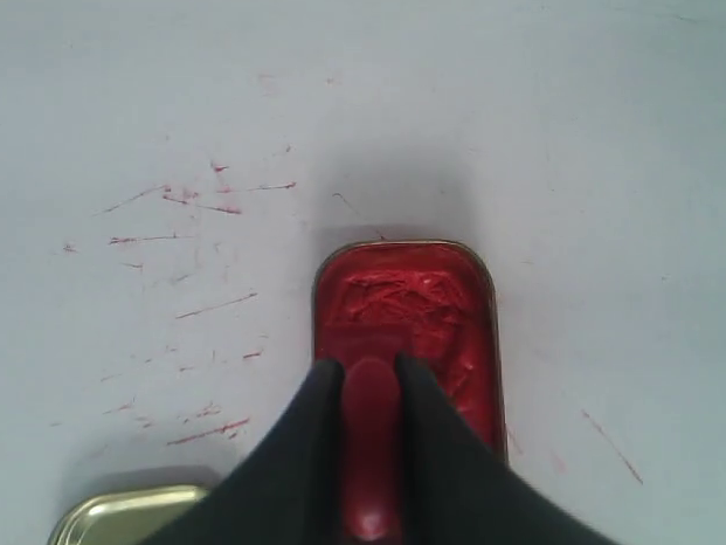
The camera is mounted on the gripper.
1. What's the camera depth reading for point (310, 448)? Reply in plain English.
Measured from the camera, point (310, 448) is 3.3 inches away.
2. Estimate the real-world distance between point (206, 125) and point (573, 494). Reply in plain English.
Measured in 3D, the distance from point (206, 125) to point (573, 494) is 9.9 inches.
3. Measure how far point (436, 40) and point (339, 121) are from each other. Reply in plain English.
Going straight from point (436, 40) to point (339, 121) covers 2.7 inches.
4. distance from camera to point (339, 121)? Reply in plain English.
Along the camera's viewing axis, point (339, 121) is 11.7 inches out.
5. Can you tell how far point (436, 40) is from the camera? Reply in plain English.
Seen from the camera, point (436, 40) lies at a depth of 12.0 inches.
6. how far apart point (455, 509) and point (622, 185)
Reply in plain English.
The direct distance between point (455, 509) and point (622, 185) works out to 10.3 inches.
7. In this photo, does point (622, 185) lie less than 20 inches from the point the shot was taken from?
yes
